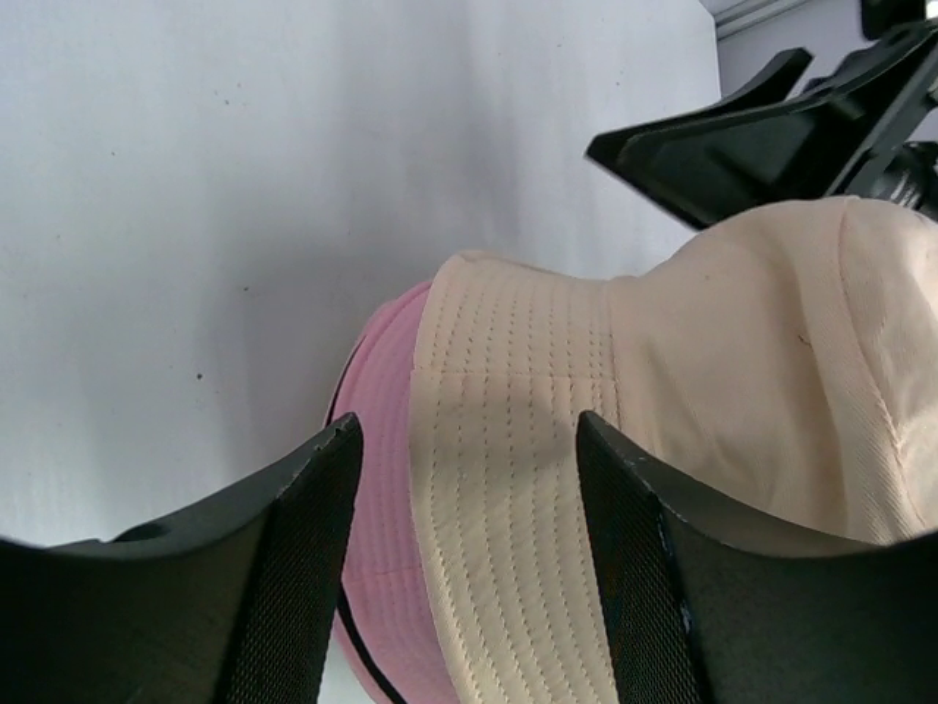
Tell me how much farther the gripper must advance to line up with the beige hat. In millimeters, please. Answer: 15 mm
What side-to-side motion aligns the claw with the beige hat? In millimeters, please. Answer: right 82 mm
